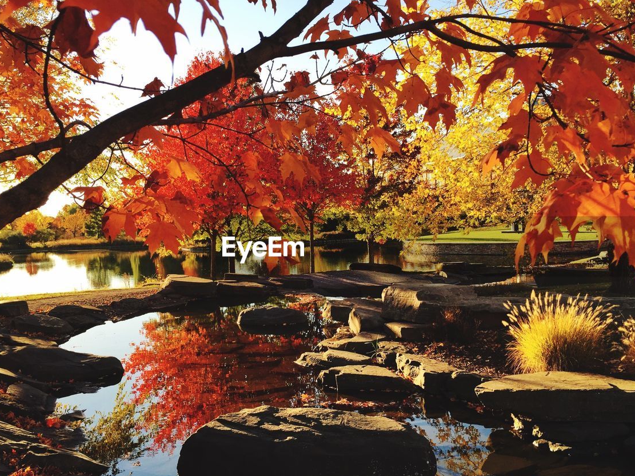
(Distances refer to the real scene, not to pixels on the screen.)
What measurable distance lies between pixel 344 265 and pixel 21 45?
26.7m

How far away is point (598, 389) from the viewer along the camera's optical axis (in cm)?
588

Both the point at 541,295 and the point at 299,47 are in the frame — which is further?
the point at 541,295

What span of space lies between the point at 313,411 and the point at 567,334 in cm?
399

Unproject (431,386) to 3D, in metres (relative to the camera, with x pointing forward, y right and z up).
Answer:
(7.33, 1.67, -2.16)

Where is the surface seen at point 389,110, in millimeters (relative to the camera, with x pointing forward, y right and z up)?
(11954, 1702, 3027)

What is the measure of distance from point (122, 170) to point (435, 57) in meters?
9.95

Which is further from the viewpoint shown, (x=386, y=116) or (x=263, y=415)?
(x=263, y=415)

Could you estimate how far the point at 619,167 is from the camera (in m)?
2.02

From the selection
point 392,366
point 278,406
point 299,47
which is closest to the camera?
point 299,47

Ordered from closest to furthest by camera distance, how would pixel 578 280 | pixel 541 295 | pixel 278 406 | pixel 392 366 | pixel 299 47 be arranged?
pixel 299 47 < pixel 278 406 < pixel 392 366 < pixel 541 295 < pixel 578 280

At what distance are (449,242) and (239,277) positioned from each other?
19145mm

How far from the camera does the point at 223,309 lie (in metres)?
14.8

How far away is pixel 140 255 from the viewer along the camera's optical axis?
46.2 meters

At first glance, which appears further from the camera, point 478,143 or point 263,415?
point 478,143

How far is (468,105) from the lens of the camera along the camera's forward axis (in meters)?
10.9

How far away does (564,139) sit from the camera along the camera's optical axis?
2.20m

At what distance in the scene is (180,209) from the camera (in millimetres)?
2542

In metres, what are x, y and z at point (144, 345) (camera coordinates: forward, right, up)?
(10.50, -3.65, -2.26)

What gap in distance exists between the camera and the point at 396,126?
74.6 feet

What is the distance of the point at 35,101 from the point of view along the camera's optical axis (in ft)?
27.8

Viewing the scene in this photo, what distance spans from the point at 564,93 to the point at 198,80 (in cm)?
144

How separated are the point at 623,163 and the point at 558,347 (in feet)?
18.8
